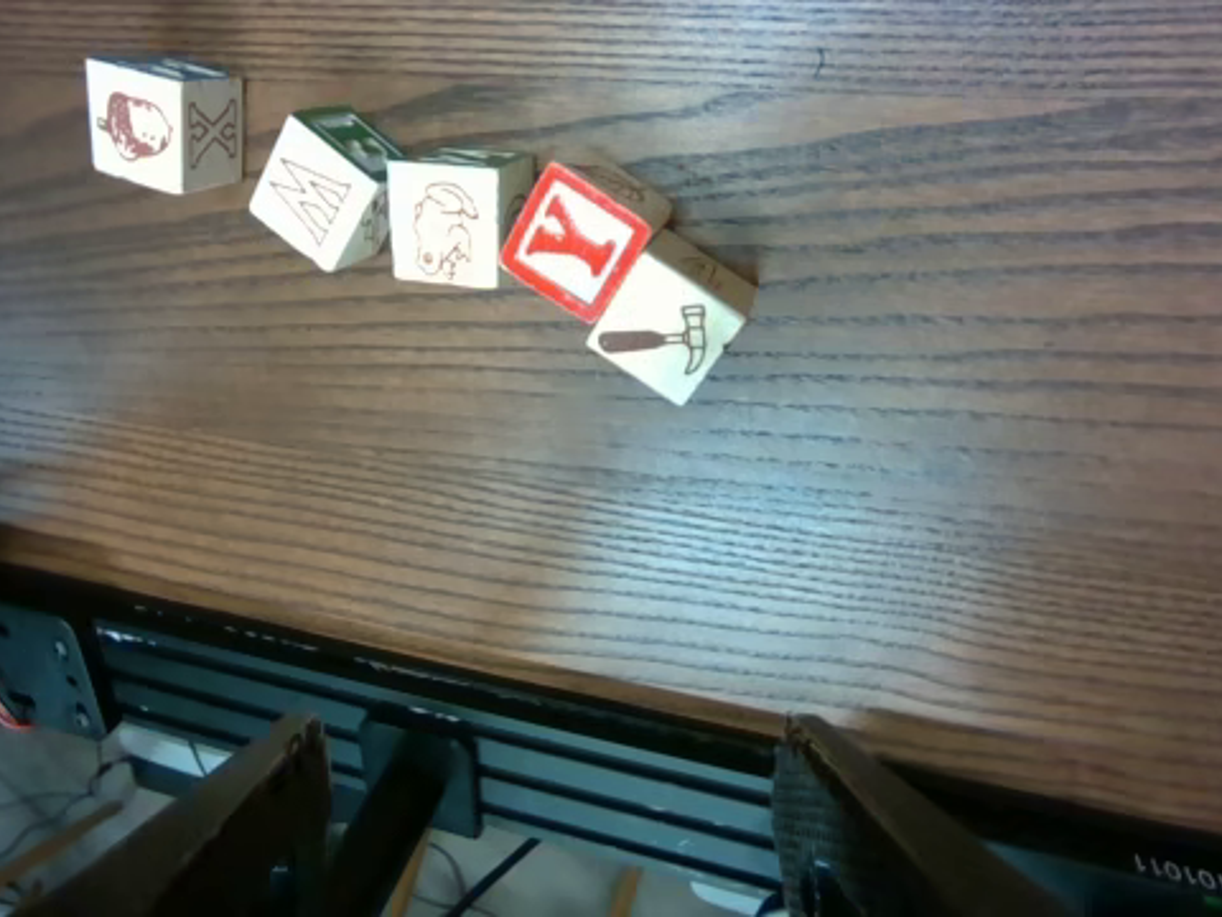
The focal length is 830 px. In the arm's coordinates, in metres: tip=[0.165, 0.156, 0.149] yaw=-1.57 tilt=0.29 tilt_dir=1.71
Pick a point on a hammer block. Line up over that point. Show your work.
Hammer block: at (670, 322)
Going straight down, the gripper lands at: (697, 369)
Error right in the picture ~ -0.007 m
Error up in the picture ~ 0.012 m
Picture right, in the arm's axes = (cos(yaw), sin(yaw)) = (cos(-1.57), sin(-1.57)) = (0.001, -1.000)
Picture up, in the arm's axes = (-sin(yaw), cos(yaw)) = (1.000, 0.001)
Move = error right * picture right + error up * picture up = -0.007 * (0.001, -1.000) + 0.012 * (1.000, 0.001) = (0.012, 0.007) m
Target = tip + move = (0.165, 0.156) + (0.012, 0.007) = (0.177, 0.163) m
Distance to move = sqrt(0.012**2 + 0.007**2) = 0.014 m
Lined up to begin with (within 0.02 m)? 0.014 < 0.02, so yes
